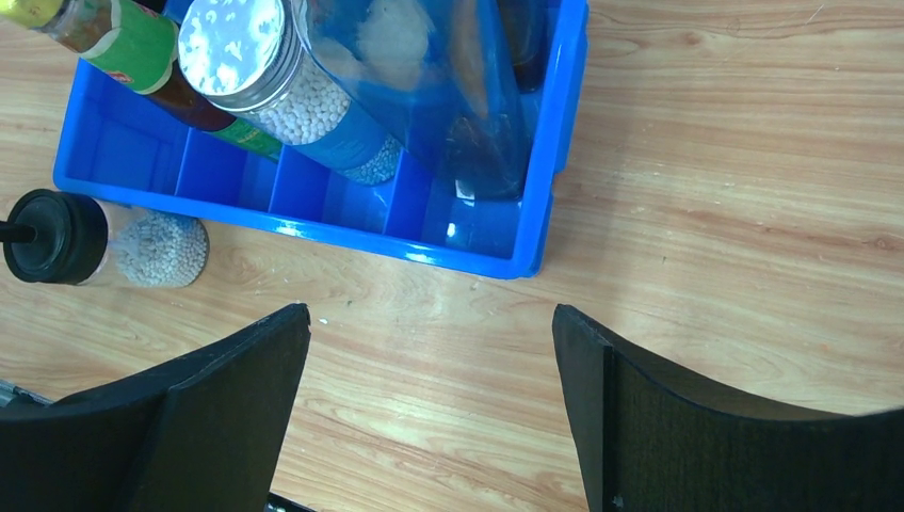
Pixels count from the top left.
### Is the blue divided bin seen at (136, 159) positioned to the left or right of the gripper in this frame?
left

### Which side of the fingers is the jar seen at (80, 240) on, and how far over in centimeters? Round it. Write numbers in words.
left twenty-three centimetres

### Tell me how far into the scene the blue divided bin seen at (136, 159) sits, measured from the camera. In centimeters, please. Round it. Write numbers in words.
thirty-seven centimetres

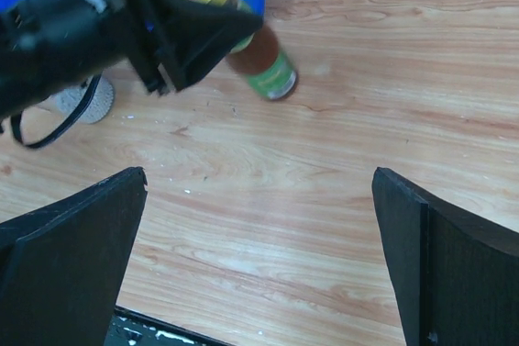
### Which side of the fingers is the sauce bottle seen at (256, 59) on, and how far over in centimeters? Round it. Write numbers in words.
left one centimetre

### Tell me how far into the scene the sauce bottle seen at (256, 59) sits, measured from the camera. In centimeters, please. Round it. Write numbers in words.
thirty-four centimetres

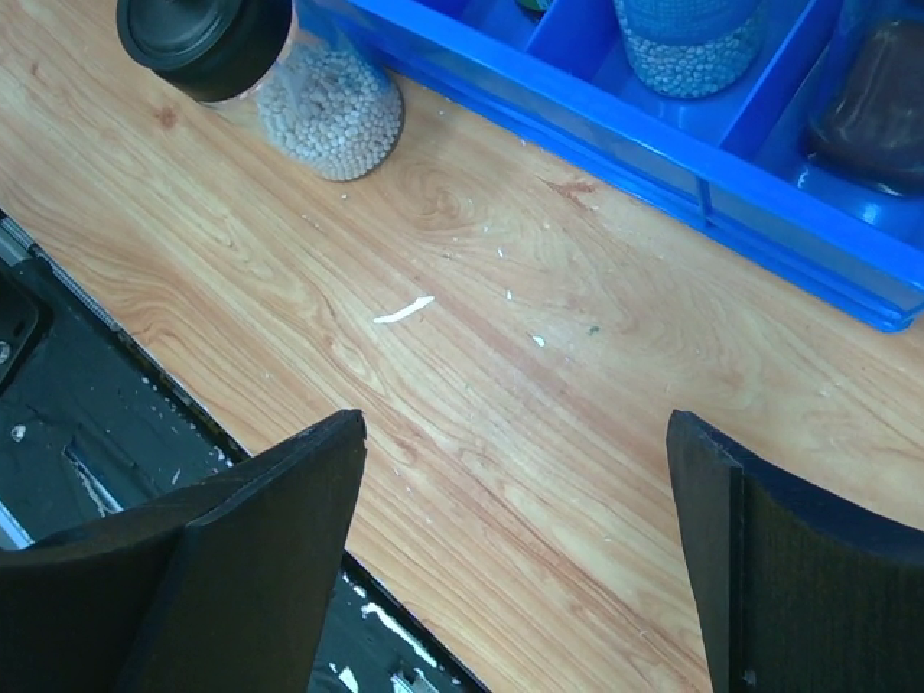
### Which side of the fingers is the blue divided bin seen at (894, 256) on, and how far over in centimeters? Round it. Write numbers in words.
right ten centimetres

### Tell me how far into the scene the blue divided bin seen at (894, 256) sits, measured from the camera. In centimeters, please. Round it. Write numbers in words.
sixteen centimetres

